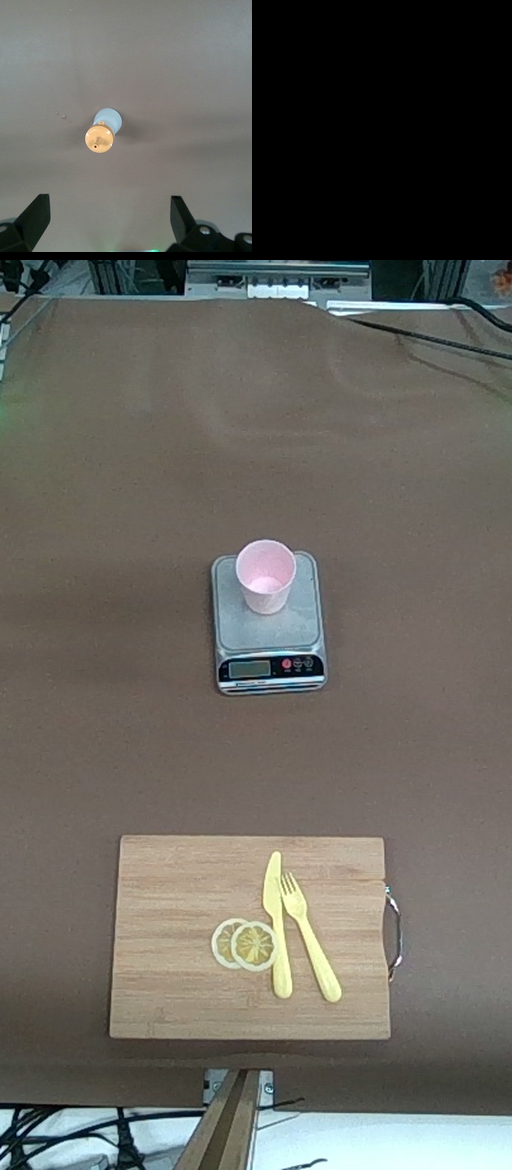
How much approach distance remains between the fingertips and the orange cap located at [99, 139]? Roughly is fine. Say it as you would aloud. Twenty-two centimetres
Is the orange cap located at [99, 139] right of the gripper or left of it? Left
